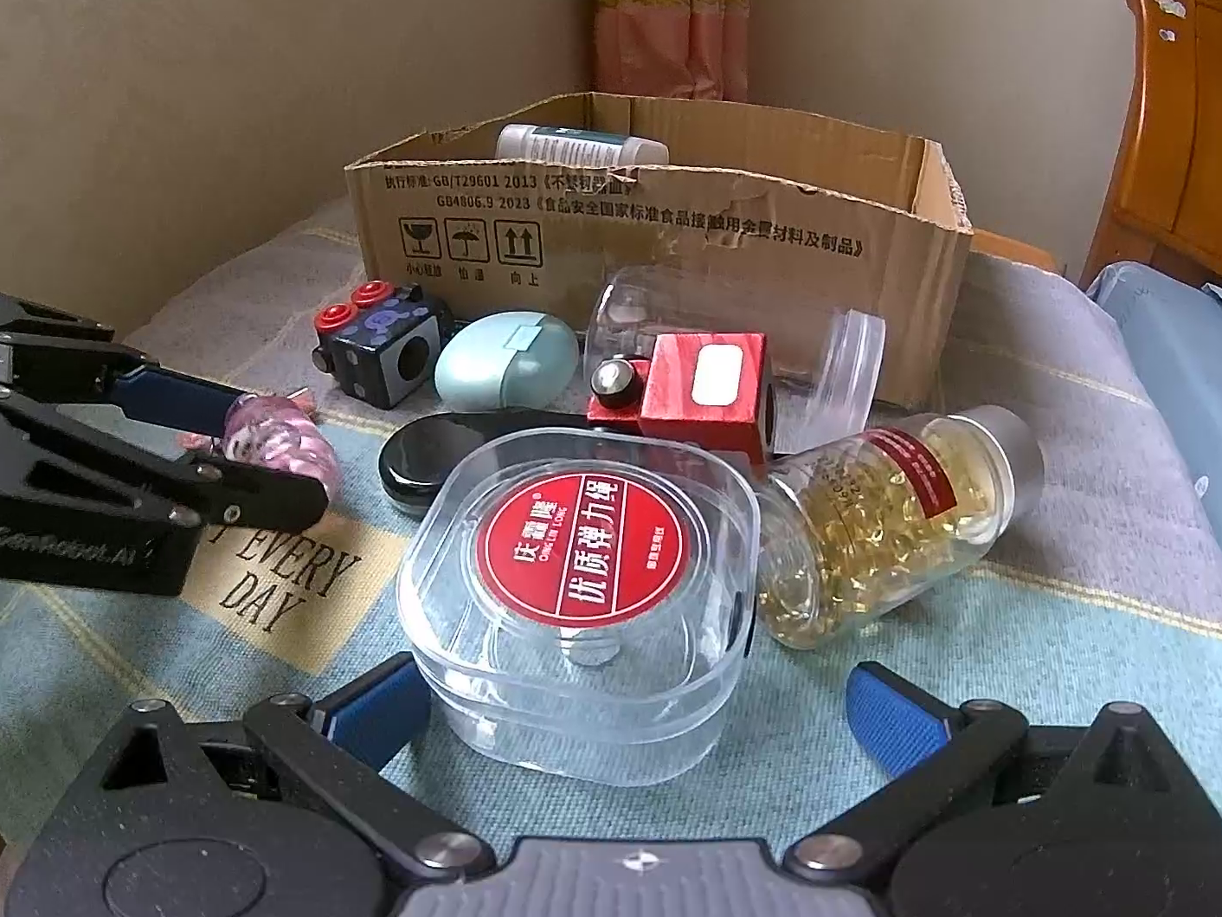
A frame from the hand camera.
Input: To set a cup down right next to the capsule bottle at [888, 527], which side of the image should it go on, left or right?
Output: right
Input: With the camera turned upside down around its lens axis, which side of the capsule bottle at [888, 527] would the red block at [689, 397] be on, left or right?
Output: right
